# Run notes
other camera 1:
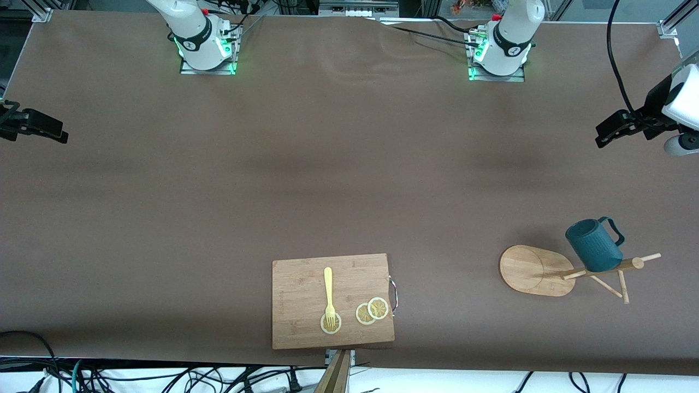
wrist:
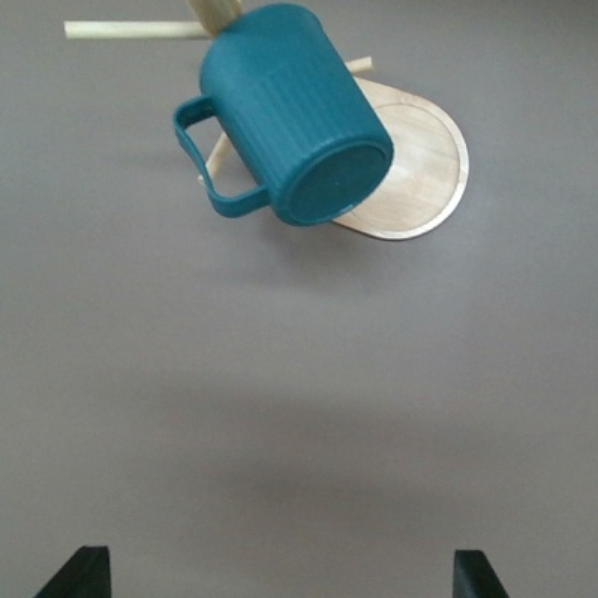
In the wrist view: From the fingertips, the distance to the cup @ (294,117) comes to 9 inches.
